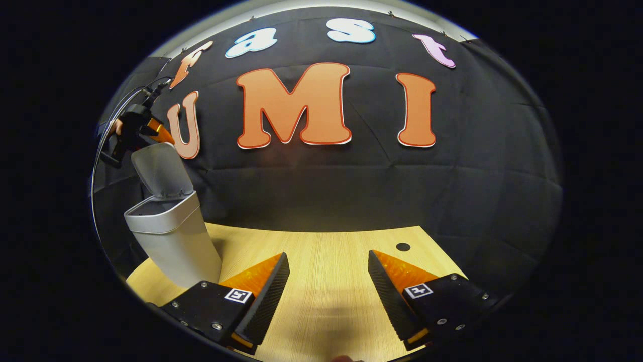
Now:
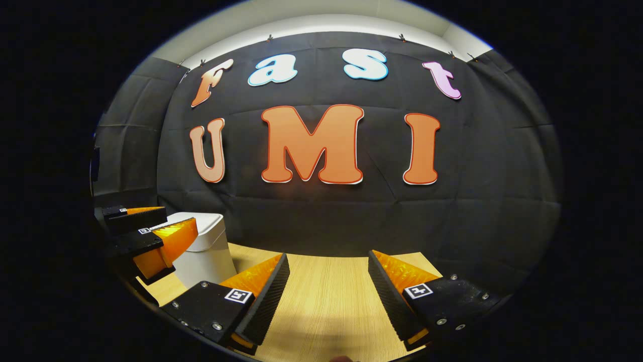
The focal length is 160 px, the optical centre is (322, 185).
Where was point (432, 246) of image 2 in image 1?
[432, 219]
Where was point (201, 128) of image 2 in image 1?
[177, 106]
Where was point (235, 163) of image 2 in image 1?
[211, 134]
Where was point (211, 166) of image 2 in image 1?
[187, 141]
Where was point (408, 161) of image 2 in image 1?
[402, 121]
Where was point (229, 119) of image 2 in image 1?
[204, 91]
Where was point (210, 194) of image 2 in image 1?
[189, 172]
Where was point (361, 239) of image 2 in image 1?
[352, 208]
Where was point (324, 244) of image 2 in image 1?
[312, 217]
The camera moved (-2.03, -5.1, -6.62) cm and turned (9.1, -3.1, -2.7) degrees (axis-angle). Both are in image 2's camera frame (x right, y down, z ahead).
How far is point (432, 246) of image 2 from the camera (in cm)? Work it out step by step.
Match in image 1: (432, 219)
Lens distortion: too large to triangulate
Depth ≈ 55.1 cm
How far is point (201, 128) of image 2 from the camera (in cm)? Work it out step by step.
Match in image 1: (177, 106)
Lens distortion: too large to triangulate
Depth ≈ 52.7 cm
